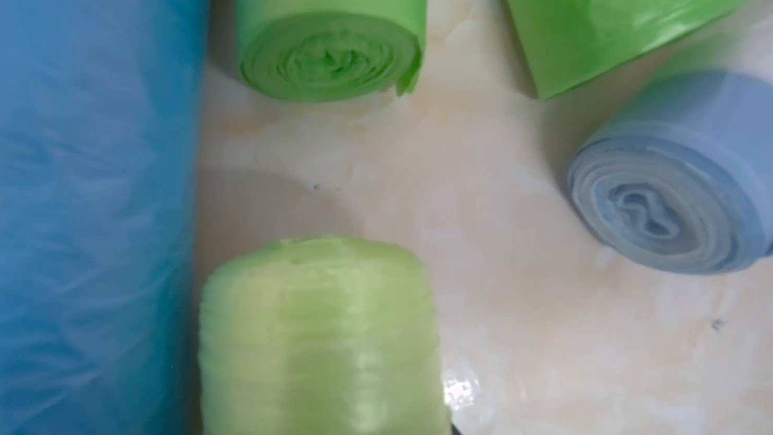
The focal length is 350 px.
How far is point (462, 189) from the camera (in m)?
0.104
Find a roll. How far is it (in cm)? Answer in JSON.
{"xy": [322, 389], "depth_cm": 5.5}
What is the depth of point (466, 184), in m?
0.104
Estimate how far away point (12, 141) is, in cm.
5.2
